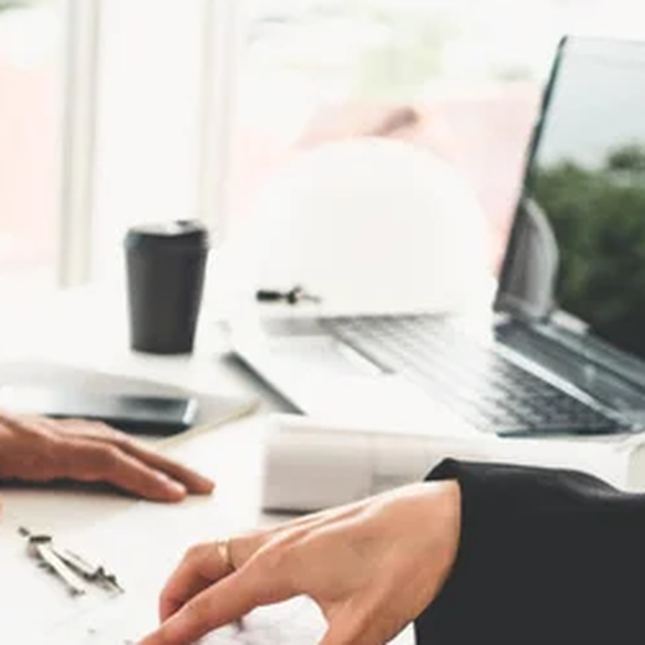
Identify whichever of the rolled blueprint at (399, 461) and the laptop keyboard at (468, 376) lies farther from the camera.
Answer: laptop keyboard
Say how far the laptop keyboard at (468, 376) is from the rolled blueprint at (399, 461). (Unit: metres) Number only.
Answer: 0.29
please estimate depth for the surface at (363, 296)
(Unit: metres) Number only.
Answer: 1.85
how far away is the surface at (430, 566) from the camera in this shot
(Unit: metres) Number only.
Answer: 1.22
